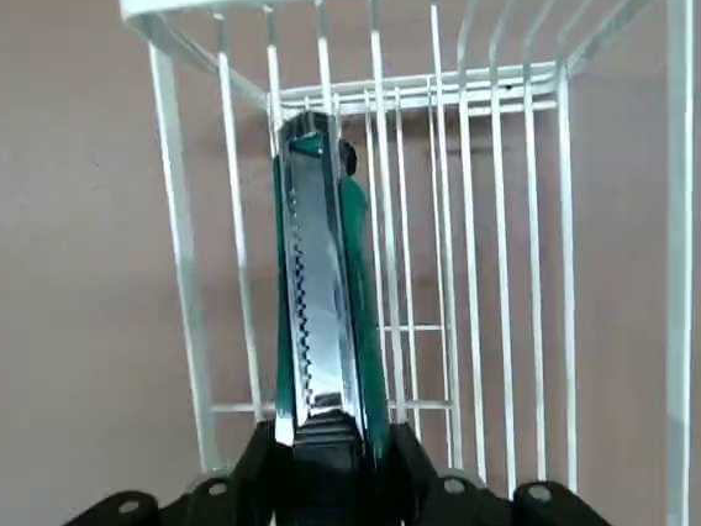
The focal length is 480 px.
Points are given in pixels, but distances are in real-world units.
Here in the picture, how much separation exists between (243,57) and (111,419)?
0.936 feet

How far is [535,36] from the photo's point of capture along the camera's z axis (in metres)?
0.295

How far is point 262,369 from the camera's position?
34.5 centimetres

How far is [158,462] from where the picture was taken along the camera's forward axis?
367 millimetres

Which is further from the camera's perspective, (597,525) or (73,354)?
(73,354)

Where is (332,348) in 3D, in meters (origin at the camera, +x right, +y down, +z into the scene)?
(-0.005, 0.025, 0.140)

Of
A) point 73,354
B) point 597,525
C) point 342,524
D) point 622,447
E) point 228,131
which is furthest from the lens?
point 73,354

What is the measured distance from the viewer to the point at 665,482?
1.019 ft

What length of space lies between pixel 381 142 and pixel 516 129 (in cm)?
10.6

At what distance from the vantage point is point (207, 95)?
332 millimetres

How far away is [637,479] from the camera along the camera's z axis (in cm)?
31.3

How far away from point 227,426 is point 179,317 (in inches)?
3.47

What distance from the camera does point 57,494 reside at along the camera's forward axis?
0.384 meters

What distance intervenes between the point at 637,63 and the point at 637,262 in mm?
123

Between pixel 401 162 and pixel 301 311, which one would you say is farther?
pixel 401 162

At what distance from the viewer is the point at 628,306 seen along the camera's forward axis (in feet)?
0.992

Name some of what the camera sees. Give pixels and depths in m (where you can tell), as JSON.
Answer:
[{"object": "white wire rack", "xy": [680, 272]}, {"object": "utility knife", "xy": [325, 284], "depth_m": 0.145}]

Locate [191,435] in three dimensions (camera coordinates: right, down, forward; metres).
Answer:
(-0.119, 0.130, 0.360)
